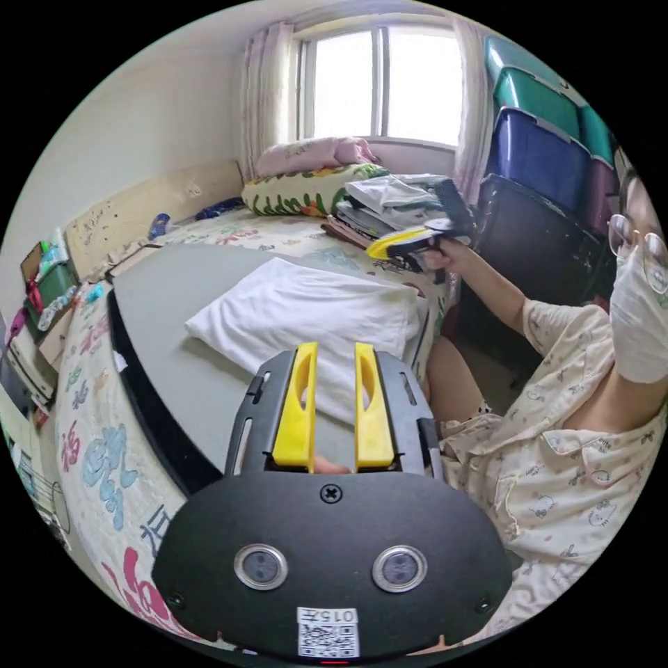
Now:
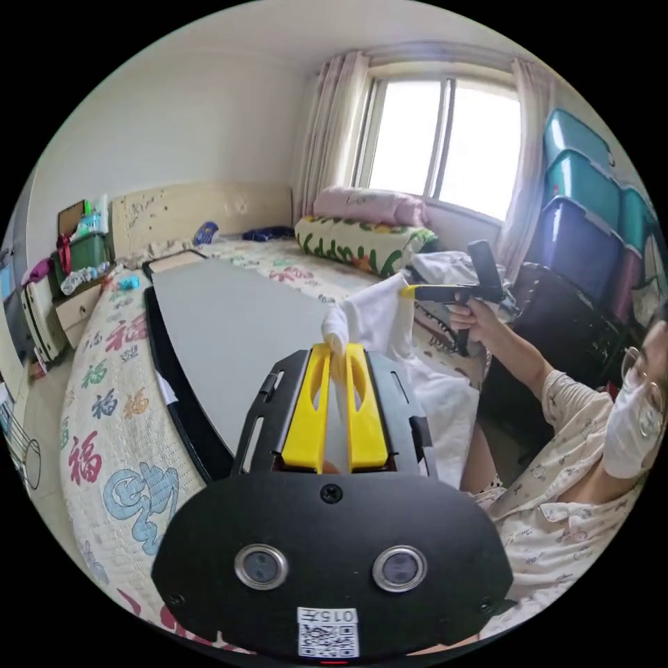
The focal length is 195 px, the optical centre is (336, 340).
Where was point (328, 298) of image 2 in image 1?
[269, 245]
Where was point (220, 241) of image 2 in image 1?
[174, 228]
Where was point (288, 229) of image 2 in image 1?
[239, 199]
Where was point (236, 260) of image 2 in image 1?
[187, 239]
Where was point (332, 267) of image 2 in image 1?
[281, 220]
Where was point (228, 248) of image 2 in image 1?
[181, 232]
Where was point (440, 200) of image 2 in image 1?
[388, 136]
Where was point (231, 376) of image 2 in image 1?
[170, 330]
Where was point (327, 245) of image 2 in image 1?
[274, 201]
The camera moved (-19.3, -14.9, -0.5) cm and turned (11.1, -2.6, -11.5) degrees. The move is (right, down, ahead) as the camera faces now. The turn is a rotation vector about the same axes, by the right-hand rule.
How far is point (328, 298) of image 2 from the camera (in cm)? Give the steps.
Match in image 1: (269, 245)
Lens distortion: too large to triangulate
Depth ≈ 111.5 cm
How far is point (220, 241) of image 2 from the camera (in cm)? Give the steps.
Match in image 1: (174, 228)
Lens distortion: too large to triangulate
Depth ≈ 241.4 cm
